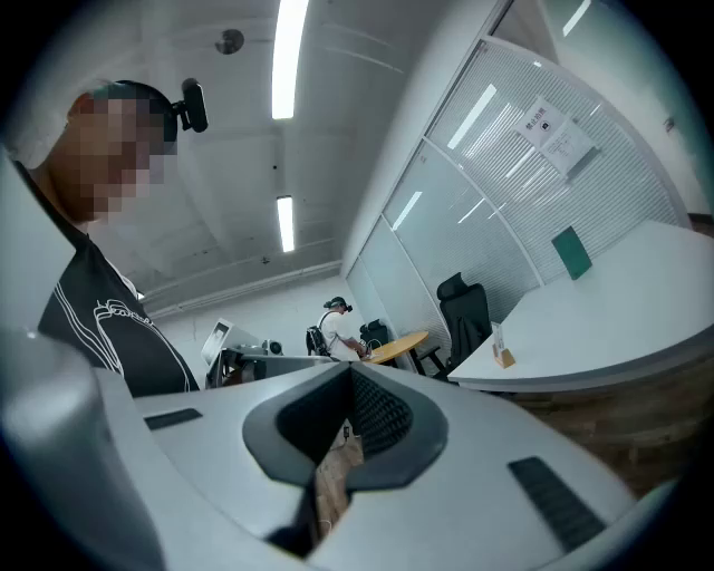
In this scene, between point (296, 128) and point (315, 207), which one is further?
point (315, 207)

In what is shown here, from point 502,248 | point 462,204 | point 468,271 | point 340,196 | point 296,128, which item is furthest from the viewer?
point 340,196

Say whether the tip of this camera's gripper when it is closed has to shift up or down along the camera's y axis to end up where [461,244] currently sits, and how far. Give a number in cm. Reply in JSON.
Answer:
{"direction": "up", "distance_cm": 39.2}

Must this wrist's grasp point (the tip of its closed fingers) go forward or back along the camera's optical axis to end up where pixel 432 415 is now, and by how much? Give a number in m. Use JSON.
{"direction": "back", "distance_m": 0.050}

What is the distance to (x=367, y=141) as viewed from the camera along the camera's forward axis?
6.544ft

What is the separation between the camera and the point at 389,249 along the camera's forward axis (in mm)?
2392

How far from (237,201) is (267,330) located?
2.82m

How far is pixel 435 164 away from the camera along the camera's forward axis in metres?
1.32

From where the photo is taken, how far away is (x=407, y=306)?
2.38 m

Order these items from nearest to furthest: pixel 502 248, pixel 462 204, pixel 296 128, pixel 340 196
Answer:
pixel 502 248 < pixel 462 204 < pixel 296 128 < pixel 340 196

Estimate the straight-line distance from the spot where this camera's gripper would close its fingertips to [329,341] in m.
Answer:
1.55

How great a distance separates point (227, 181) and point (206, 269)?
89.37 inches

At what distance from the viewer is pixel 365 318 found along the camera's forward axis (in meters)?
3.92

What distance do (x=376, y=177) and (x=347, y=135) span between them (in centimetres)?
100.8

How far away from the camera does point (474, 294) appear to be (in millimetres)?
1171

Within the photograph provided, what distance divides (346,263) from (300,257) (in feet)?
4.10

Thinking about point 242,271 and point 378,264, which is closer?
point 378,264

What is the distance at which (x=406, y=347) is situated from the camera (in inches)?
63.13

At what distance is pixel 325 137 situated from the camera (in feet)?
6.98

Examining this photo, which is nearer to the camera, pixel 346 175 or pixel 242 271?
pixel 346 175

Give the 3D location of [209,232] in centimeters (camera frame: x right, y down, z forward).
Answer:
(-292.7, -98.9, 270.7)

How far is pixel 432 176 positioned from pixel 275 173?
2.42m

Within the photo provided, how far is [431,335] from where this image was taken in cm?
206.8

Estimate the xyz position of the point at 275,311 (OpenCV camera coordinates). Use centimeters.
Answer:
(-191.2, 72.8, 380.5)

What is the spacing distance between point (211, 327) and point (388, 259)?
14.332ft

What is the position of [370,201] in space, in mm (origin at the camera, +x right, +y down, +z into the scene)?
(249, -1210, 2390)

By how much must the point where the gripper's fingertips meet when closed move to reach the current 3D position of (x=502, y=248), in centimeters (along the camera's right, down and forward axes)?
(115.7, -31.3, 94.2)
